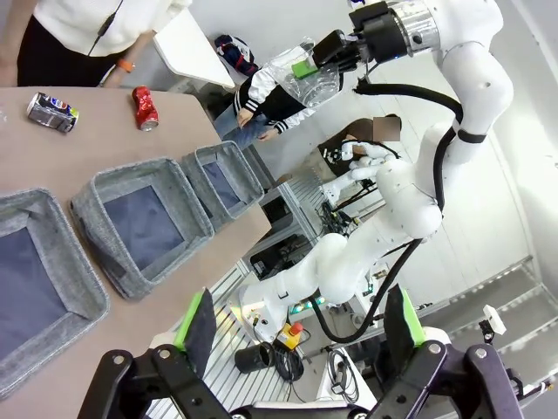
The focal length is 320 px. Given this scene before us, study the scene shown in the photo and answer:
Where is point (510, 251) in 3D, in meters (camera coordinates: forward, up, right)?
(3.053, -0.451, 2.701)

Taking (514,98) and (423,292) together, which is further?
(423,292)

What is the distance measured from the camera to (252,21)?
2.451 m

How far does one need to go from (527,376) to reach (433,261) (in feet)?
5.890

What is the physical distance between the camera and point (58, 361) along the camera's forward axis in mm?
349

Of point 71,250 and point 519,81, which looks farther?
point 519,81

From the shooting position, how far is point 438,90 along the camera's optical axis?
9.493 ft

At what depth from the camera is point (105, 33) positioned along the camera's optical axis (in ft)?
1.933

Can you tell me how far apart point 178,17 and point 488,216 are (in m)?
3.477

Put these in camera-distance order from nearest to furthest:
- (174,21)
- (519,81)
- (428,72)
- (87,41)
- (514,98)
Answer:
(87,41), (174,21), (519,81), (514,98), (428,72)

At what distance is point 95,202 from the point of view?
0.461 metres

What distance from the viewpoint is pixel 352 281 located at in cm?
86.5

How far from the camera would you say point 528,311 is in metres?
2.473

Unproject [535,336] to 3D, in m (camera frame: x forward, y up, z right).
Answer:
(2.148, -1.169, 2.414)

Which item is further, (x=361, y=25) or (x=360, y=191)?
(x=360, y=191)

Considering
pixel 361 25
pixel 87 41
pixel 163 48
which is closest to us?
pixel 361 25

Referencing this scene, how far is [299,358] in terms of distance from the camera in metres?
1.122

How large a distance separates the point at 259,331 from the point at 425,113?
9.772 ft

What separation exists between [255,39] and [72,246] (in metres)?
2.924

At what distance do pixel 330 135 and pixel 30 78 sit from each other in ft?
10.453

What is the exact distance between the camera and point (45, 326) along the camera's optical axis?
356mm

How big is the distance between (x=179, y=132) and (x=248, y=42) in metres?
2.269

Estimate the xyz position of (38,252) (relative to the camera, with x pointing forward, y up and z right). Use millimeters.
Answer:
(396, -62, -389)
